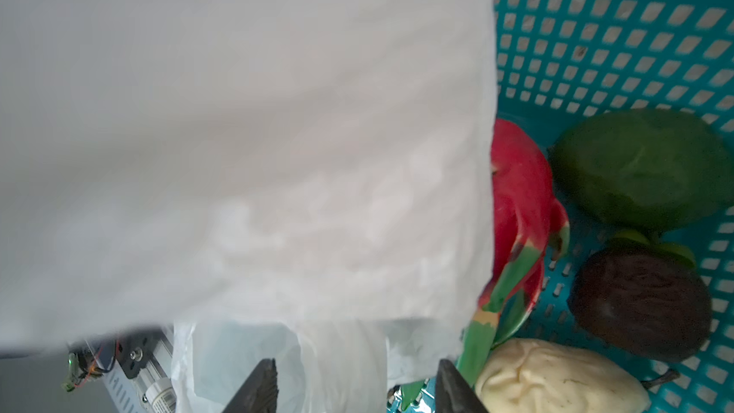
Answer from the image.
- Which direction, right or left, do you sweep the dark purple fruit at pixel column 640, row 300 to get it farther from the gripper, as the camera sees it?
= right
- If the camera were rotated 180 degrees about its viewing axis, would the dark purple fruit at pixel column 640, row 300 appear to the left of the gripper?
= yes
